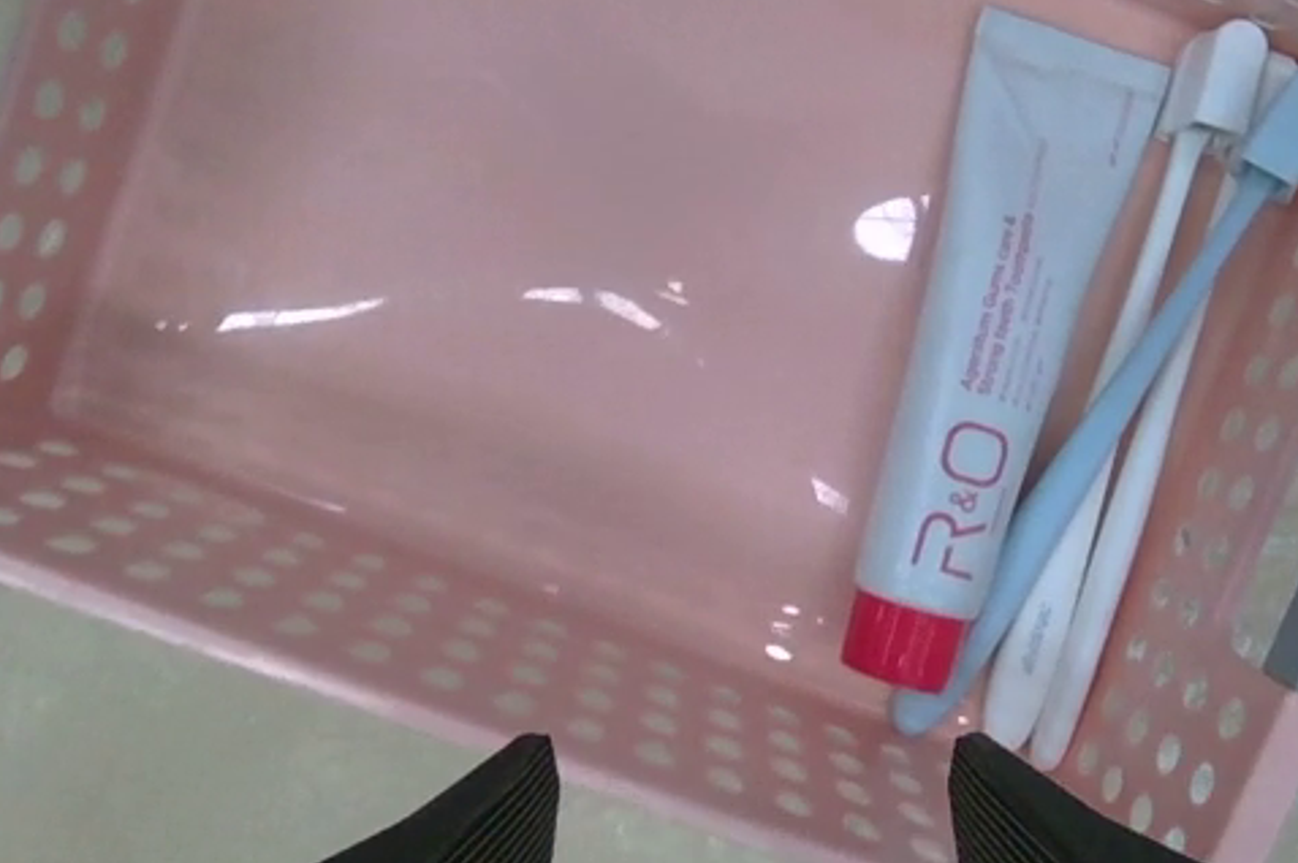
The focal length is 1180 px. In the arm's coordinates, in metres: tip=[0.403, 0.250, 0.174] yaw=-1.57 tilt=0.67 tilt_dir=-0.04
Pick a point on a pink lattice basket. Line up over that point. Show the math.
Pink lattice basket: pixel (357, 356)
Spot straight below the gripper: (736, 561)
Gap right in the image ≈ -0.093 m
Gap up in the image ≈ 0.052 m
Image right, in the arm's axes = (cos(yaw), sin(yaw)) = (cos(-1.57), sin(-1.57)) = (0.001, -1.000)
Image up, in the arm's axes = (-sin(yaw), cos(yaw)) = (1.000, 0.001)
Move = gap right · image right + gap up · image up = -0.093 · (0.001, -1.000) + 0.052 · (1.000, 0.001) = (0.052, 0.093) m
Target = tip + move = (0.403, 0.250) + (0.052, 0.093) = (0.455, 0.343) m
Length of the move = √(0.052² + 0.093²) = 0.107 m
Lined up already (within 0.02 m)? 0.107 ≥ 0.02, so no
